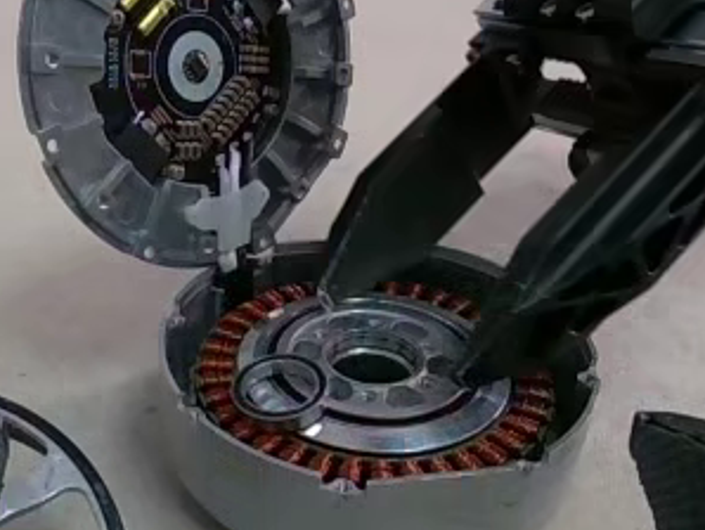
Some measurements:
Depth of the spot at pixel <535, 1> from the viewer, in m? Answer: 0.203 metres
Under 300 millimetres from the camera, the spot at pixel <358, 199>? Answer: Yes
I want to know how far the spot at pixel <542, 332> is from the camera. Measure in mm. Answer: 185 millimetres
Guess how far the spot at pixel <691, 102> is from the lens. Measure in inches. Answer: 7.3 inches
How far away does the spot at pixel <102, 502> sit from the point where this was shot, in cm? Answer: 14.8 centimetres
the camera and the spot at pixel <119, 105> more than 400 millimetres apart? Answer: No
